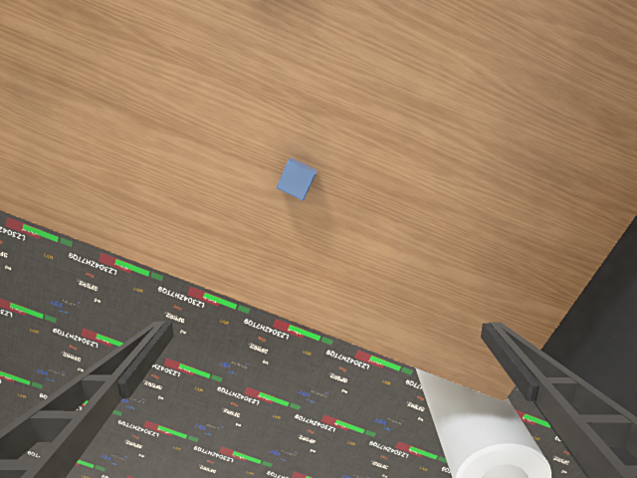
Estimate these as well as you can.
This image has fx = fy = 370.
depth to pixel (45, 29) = 26 centimetres
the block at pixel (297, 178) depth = 27 centimetres
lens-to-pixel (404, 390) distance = 132 centimetres
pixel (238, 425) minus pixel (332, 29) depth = 114 centimetres
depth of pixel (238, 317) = 126 centimetres
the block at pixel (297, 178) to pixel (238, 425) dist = 139 centimetres
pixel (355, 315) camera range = 33 centimetres
